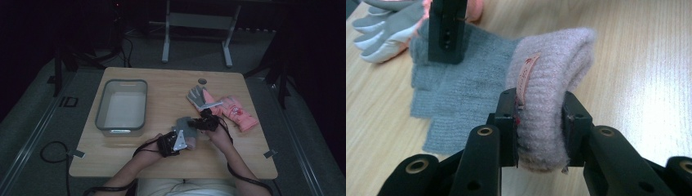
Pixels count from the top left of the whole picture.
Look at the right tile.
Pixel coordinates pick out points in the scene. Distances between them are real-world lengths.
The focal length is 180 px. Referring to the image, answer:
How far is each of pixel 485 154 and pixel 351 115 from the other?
276 mm

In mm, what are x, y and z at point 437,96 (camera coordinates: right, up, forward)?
(-68, 1, 148)

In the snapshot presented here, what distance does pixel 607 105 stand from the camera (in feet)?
0.45

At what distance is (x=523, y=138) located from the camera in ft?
0.30

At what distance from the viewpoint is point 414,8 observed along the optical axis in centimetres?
22.3

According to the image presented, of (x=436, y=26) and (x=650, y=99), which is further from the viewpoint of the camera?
(x=650, y=99)

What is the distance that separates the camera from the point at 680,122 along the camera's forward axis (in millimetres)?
117

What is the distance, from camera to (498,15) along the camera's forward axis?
8.78 inches

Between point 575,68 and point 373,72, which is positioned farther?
point 373,72

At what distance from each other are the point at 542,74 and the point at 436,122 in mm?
104

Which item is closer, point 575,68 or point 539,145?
point 539,145

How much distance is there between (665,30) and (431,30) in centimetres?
17.9

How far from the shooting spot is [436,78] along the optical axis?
0.501ft

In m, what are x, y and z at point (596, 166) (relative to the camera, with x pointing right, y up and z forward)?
(0.028, -0.024, 0.063)

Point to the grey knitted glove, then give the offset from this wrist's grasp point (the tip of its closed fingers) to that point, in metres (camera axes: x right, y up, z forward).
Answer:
[456,81], offset (-0.061, 0.021, 0.033)

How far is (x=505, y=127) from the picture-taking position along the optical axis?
76 mm

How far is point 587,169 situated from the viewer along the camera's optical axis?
2.84 inches

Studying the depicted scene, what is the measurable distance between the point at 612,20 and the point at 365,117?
0.31 m
